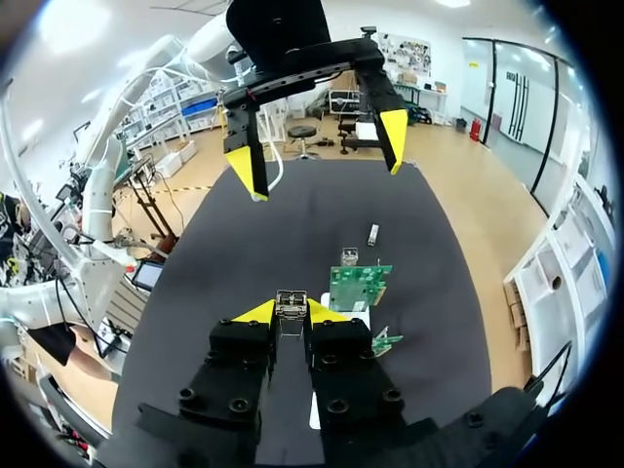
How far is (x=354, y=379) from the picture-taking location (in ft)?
0.201

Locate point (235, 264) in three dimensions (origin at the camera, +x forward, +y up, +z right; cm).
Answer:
(40.1, -7.6, -12.8)

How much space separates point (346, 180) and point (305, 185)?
0.387ft

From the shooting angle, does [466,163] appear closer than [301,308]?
No

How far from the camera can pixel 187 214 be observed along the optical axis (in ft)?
6.062

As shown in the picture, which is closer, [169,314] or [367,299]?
[367,299]

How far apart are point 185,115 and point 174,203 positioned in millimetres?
2956

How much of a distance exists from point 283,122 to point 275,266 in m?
3.049

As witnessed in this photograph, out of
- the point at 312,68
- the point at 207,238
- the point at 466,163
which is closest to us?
the point at 312,68

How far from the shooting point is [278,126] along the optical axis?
2.799 meters

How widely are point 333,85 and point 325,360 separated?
12.922 ft

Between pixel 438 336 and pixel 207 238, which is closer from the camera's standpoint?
pixel 438 336

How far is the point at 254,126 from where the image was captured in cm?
14.3

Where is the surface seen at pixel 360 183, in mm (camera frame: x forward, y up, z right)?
(555, 123, 173)

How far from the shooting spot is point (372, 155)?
2.282 meters

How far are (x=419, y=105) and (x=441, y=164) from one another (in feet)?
7.284

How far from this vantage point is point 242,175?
0.428ft

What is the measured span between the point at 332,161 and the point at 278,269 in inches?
16.92

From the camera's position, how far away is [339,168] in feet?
2.039

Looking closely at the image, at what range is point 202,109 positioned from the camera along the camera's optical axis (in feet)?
11.500

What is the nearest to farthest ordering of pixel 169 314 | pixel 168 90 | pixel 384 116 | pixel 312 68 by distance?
pixel 384 116
pixel 312 68
pixel 169 314
pixel 168 90

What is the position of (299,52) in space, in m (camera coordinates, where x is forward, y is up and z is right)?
(0.115, 0.134, 0.001)

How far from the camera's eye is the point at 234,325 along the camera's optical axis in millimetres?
91
